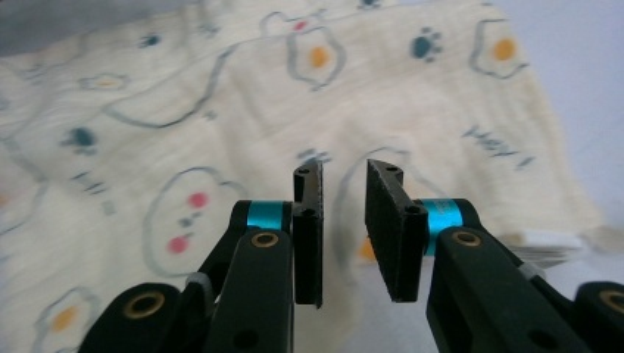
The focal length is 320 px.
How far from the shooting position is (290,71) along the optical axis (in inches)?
7.81

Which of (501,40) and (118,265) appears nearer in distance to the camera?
(118,265)

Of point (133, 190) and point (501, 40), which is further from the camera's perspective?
point (501, 40)

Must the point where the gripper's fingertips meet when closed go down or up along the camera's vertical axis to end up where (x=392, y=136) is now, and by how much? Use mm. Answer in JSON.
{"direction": "up", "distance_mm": 28}

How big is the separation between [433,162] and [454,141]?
1.7 centimetres

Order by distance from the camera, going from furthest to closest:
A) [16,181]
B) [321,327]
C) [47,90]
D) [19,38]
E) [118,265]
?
[19,38], [47,90], [16,181], [118,265], [321,327]

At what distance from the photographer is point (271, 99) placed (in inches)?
7.51

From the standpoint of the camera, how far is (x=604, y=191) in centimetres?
14.2

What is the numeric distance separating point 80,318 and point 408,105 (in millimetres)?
191

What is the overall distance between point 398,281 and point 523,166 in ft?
0.377

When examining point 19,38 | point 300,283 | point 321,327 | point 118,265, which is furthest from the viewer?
point 19,38

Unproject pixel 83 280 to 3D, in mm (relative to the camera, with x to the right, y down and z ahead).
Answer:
(-108, 49, 151)

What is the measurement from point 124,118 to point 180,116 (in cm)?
3.7

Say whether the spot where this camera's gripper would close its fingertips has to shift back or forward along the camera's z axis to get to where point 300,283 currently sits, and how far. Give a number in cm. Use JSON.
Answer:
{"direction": "back", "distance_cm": 3.3}

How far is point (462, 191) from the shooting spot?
0.150 m

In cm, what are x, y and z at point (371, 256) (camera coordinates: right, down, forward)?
(2.6, 3.5, 14.0)

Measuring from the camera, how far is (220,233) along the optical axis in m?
0.153

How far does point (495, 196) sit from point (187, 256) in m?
0.146

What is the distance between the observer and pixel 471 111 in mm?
171

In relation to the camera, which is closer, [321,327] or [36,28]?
[321,327]

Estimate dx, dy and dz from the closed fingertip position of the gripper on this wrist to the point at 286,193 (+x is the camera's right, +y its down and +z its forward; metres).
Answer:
(-0.021, 0.002, 0.047)

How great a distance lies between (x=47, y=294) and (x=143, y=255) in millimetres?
47

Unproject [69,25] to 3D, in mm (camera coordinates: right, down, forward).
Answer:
(-193, -120, 254)

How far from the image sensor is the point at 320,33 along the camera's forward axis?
8.32 inches

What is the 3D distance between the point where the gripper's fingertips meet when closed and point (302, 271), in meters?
0.040

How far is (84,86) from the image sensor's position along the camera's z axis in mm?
217

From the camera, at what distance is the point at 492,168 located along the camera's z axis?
0.154 metres
